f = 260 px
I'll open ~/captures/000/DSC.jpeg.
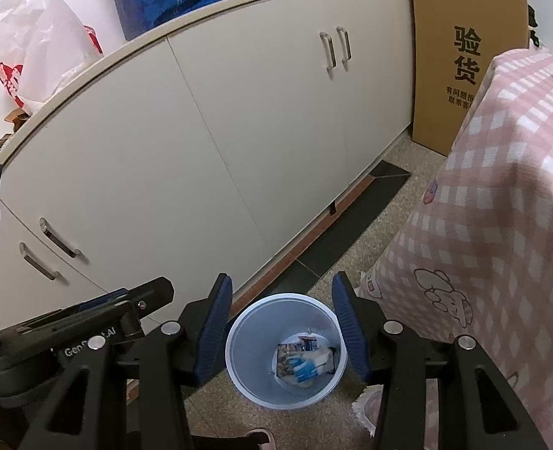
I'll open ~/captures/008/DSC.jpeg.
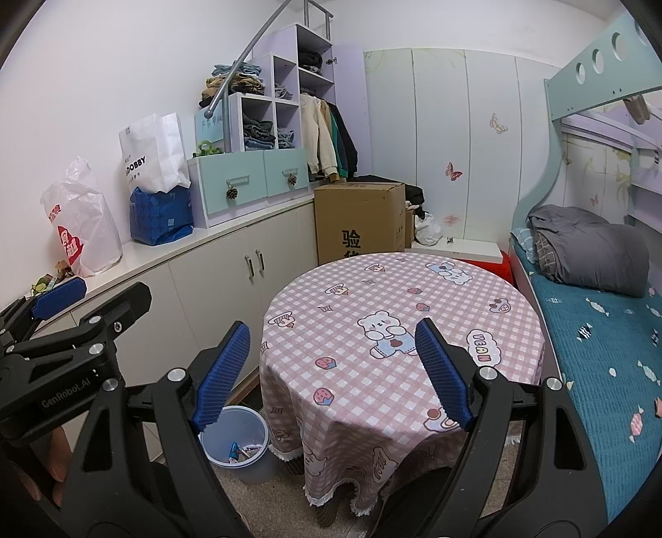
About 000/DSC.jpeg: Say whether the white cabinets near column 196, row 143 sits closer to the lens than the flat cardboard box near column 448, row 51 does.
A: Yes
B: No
A
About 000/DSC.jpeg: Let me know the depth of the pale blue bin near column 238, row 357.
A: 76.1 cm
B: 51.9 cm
B
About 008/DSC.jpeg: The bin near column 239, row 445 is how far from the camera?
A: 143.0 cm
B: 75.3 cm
B
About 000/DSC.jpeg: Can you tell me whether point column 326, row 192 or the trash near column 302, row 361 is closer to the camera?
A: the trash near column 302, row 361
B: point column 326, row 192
A
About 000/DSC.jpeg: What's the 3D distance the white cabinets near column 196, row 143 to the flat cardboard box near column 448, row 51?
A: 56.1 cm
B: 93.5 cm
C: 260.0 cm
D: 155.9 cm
B
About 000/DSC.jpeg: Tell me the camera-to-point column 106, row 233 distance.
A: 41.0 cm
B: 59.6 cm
A
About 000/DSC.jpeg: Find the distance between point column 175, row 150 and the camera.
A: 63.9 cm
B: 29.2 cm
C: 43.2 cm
C
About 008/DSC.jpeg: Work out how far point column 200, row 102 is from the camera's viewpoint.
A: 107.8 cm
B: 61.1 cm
A
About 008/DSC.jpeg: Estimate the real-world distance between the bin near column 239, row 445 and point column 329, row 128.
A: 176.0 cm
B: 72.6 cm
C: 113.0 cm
A
